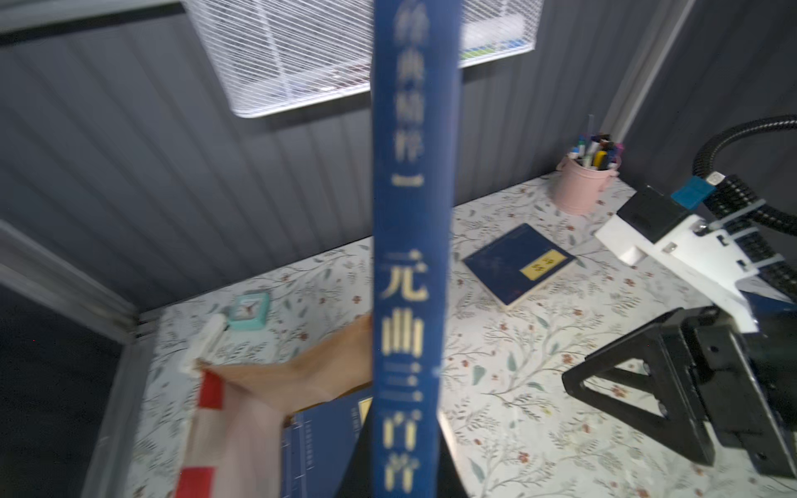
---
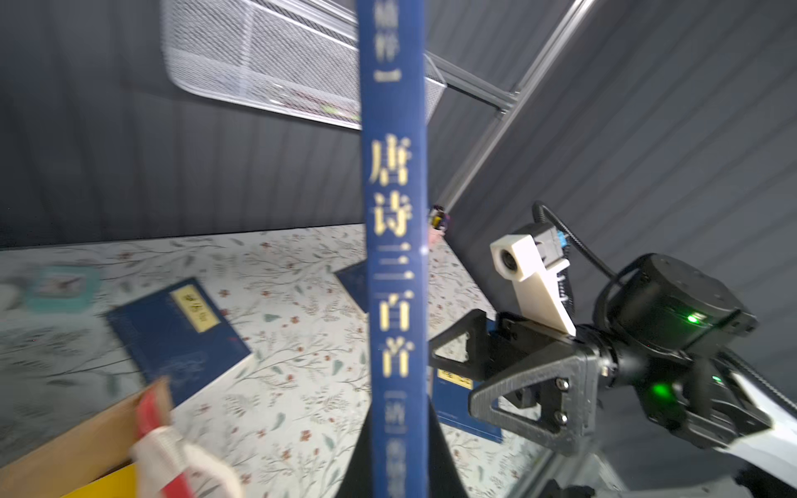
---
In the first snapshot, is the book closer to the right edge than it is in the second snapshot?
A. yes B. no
A
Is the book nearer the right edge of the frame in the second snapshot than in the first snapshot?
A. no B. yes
A
